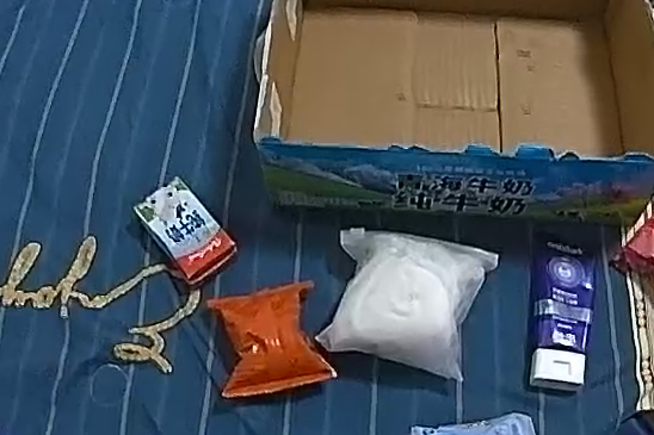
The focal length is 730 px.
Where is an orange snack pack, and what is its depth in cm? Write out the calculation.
Position in the image: (267, 337)
Edges: (259, 291), (280, 395)
Apparent size = sqrt((280 - 259)^2 + (395 - 291)^2) = 106 px
Physical size: about 9.0 cm
Distance from the camera = focal length * physical size / apparent size = 730 * 9.0 / 106 = 62.0 cm
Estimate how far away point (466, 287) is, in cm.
60.4
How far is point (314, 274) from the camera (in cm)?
64.4
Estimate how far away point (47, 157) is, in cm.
71.3
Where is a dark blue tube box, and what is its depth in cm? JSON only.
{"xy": [560, 308], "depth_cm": 60.8}
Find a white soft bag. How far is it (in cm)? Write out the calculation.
Position in the image: (402, 305)
Edges: (392, 362), (422, 238)
Apparent size = sqrt((422 - 392)^2 + (362 - 238)^2) = 128 px
Physical size: about 10.7 cm
Distance from the camera = focal length * physical size / apparent size = 730 * 10.7 / 128 = 61.0 cm
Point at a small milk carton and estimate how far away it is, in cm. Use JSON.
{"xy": [185, 229], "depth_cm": 65.5}
